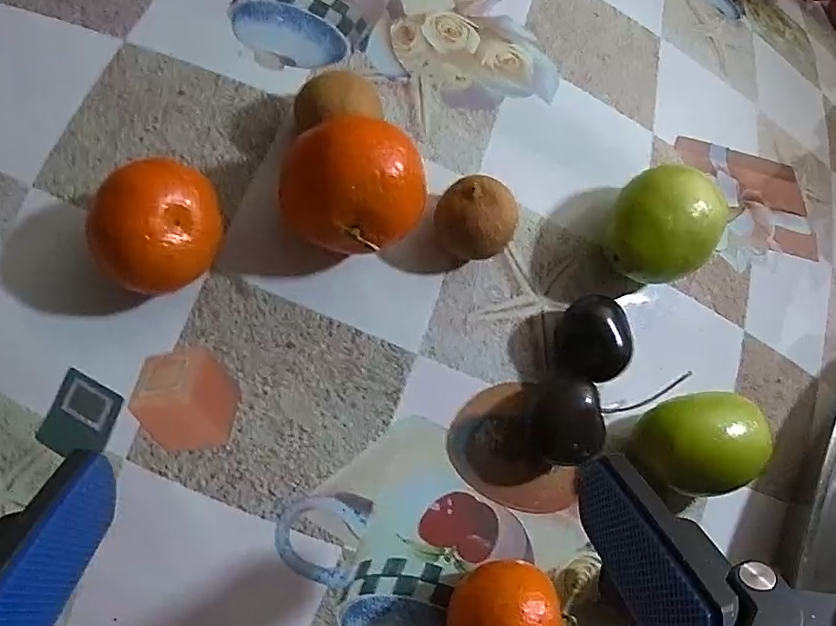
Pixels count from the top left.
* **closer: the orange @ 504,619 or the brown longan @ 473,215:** the orange
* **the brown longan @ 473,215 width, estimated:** 27 mm
